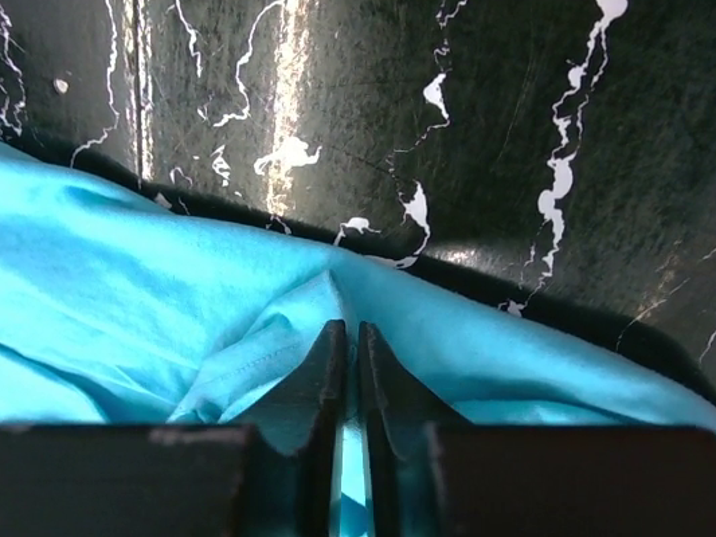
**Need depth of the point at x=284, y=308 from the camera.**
16.7 cm

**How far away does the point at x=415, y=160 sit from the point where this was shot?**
15.2 cm

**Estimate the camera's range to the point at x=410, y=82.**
14.1 cm

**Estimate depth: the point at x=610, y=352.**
15.6 cm

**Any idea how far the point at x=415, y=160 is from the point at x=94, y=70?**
10.7 cm

